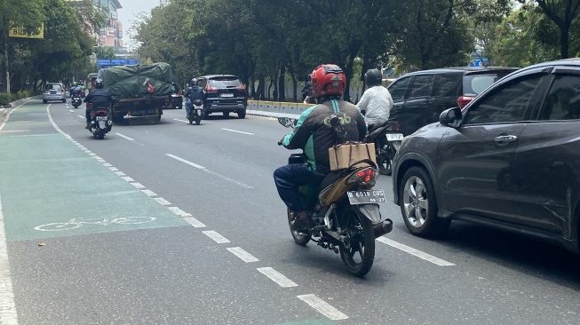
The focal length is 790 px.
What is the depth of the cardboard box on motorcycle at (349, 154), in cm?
649.2
